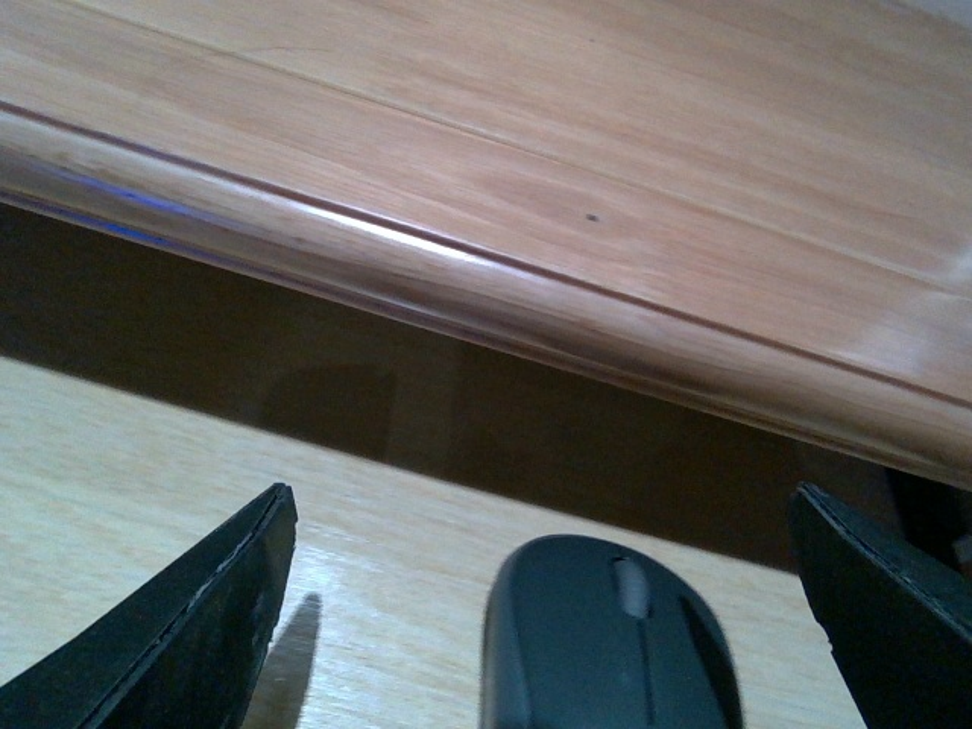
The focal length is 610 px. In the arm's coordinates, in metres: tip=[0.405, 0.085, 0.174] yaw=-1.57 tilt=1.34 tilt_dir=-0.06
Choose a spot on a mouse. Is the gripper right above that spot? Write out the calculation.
Mouse: pixel (608, 640)
Spot straight below the gripper: (448, 664)
Gap right in the picture ~ 0.029 m
Gap up in the picture ~ -0.003 m
Picture right, in the arm's axes = (cos(yaw), sin(yaw)) = (cos(-1.57), sin(-1.57)) = (0.001, -1.000)
Picture up, in the arm's axes = (-sin(yaw), cos(yaw)) = (1.000, 0.001)
Move = gap right * picture right + gap up * picture up = 0.029 * (0.001, -1.000) + (-0.003) * (1.000, 0.001) = (-0.003, -0.029) m
New position = tip + move = (0.405, 0.085) + (-0.003, -0.029) = (0.402, 0.056) m
Length of the move = sqrt((-0.003)**2 + (-0.029)**2) = 0.029 m
Lined up (within 0.02 m)? 0.029 >= 0.02, so no
